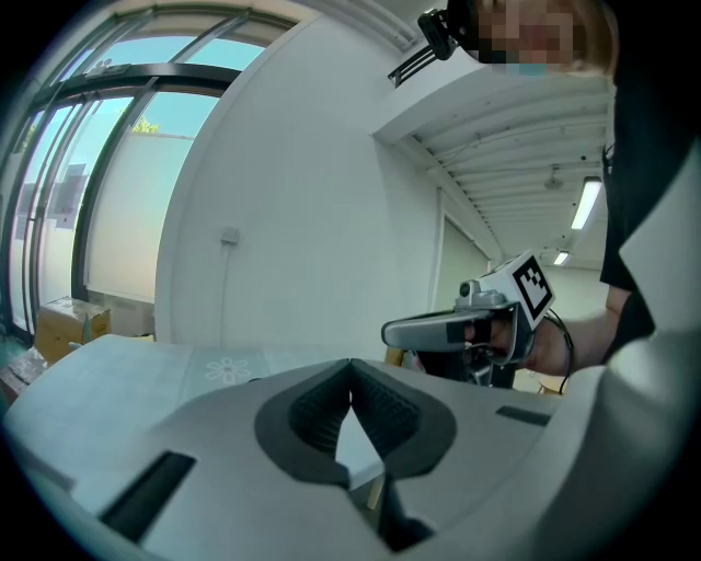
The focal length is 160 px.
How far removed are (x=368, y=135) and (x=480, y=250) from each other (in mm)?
3869

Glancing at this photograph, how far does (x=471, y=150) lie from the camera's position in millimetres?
1306

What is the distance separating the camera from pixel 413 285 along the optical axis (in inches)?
65.60

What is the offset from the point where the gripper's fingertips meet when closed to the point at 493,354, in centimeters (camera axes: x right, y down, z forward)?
(14.4, 2.6, 2.6)

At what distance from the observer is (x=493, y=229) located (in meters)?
2.908

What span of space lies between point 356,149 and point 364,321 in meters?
1.435

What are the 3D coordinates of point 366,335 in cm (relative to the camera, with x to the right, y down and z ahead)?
(12.6, 46.5, 134.7)

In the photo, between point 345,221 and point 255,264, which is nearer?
point 255,264

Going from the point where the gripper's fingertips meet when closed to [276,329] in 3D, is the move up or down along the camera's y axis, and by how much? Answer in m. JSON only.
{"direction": "down", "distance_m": 0.246}

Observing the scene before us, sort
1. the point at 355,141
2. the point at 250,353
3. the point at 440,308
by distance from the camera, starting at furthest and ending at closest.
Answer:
the point at 440,308 → the point at 355,141 → the point at 250,353

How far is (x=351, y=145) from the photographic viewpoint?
113.0cm

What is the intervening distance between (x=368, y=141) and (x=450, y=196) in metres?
1.488

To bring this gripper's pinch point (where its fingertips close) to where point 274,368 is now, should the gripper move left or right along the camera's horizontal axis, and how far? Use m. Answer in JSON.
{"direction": "left", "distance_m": 0.286}

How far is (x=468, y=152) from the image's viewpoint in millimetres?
1357

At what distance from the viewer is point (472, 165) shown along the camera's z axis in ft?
5.022

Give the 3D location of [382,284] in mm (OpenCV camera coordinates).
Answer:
(271, 32, 1411)

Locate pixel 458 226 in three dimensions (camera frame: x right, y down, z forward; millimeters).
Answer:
(1904, -970, 2572)

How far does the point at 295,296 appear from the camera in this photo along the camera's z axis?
1.000 m

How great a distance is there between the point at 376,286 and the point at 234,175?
1.257 meters

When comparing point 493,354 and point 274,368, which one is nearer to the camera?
point 493,354

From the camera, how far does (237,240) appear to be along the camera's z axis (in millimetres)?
783

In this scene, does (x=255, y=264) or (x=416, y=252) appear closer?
(x=255, y=264)

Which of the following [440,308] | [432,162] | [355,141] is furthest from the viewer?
[440,308]

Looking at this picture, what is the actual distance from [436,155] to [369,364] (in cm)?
235.3

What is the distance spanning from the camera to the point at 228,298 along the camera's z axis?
0.785 m

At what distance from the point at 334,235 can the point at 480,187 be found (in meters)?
2.388

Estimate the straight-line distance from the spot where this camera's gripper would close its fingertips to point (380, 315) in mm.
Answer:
1360
